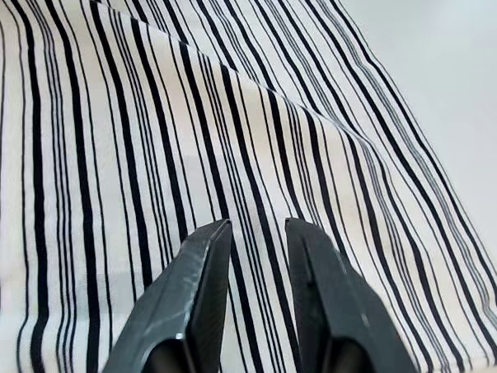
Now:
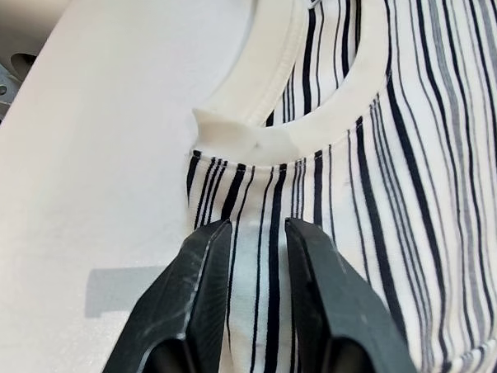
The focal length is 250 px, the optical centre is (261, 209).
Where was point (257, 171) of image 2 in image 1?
moved
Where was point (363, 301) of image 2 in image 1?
on the gripper
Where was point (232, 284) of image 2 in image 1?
moved
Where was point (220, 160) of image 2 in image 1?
moved
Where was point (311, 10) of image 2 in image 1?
out of view
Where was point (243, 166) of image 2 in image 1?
moved
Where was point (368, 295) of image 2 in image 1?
on the gripper
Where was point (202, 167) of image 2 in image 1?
moved
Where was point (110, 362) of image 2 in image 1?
on the gripper
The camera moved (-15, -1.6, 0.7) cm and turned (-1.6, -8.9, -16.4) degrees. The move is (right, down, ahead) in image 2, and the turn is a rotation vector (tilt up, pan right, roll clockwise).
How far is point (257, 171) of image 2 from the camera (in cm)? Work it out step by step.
Same point in image 1: it moved, so can't triangulate
Estimated depth ≈ 10.9 cm
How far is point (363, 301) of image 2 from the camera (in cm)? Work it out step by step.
Same point in image 1: it moves with the camera, so can't triangulate
Estimated depth ≈ 5.9 cm
